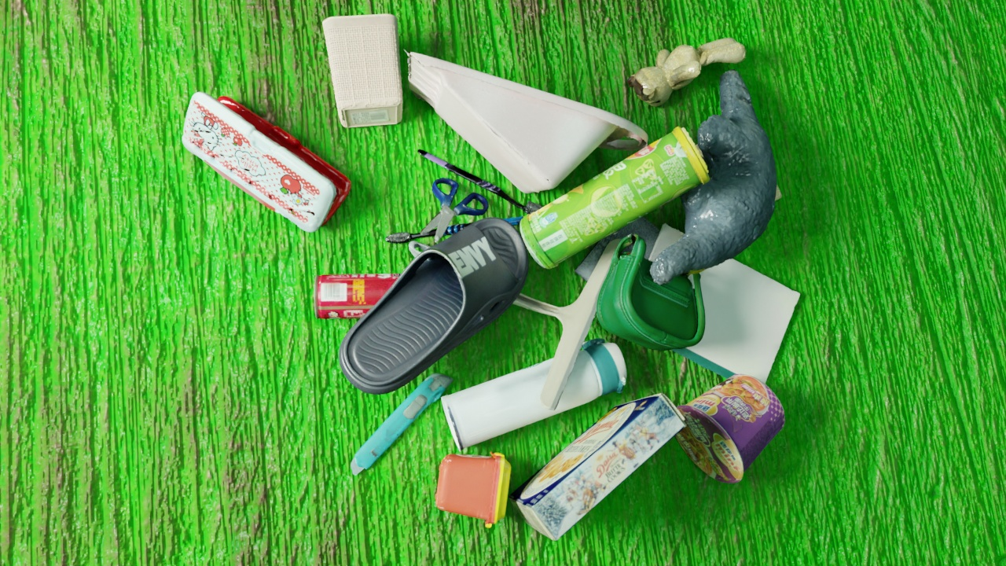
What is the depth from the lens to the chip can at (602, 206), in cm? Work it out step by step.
Opposite edges: (527, 251), (700, 149)
Real size across the line of sight ~ 23.2 cm
Size in pixels = sqrt((700 - 527)**2 + (251 - 149)**2) = 201 px
Focal length ~ 720 px
Distance = focal length * real size / size in pixels = 720 * 23.2 / 201 = 83.1 cm
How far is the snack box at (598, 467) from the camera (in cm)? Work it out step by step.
Opposite edges: (527, 522), (667, 397)
Real size across the line of sight ~ 21.0 cm
Size in pixels = sqrt((667 - 527)**2 + (522 - 397)**2) = 188 px
Distance = focal length * real size / size in pixels = 720 * 21.0 / 188 = 80.4 cm
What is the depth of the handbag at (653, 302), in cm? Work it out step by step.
Opposite edges: (600, 289), (705, 327)
Real size across the line of sight ~ 13.3 cm
Size in pixels = sqrt((705 - 600)**2 + (327 - 289)**2) = 112 px
Distance = focal length * real size / size in pixels = 720 * 13.3 / 112 = 85.5 cm
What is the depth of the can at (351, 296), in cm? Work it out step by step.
Opposite edges: (316, 280), (397, 278)
Real size across the line of sight ~ 9.7 cm
Size in pixels = sqrt((397 - 316)**2 + (280 - 278)**2) = 81 px
Distance = focal length * real size / size in pixels = 720 * 9.7 / 81 = 86.2 cm
